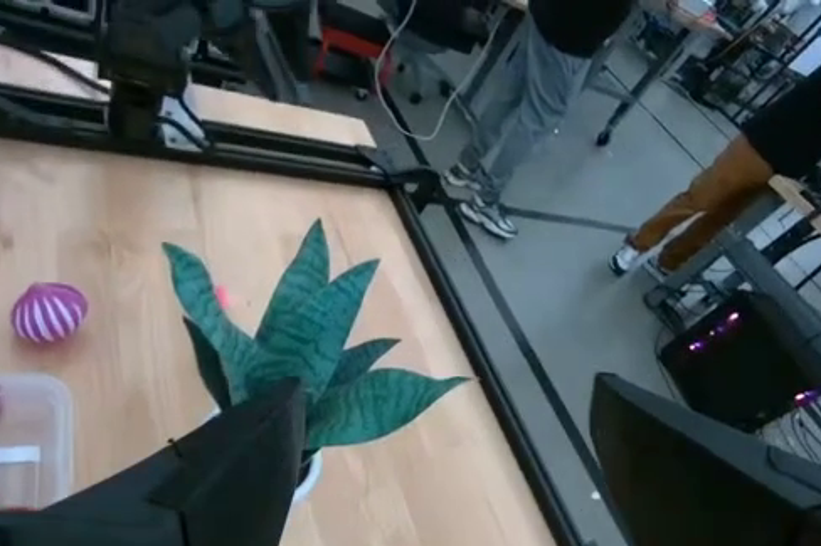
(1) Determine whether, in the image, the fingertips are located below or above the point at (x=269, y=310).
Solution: below
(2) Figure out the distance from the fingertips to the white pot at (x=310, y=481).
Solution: 33.2 centimeters
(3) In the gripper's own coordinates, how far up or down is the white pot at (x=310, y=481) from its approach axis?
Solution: down by 21.5 centimeters
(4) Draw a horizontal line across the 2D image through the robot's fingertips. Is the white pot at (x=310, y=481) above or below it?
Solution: below
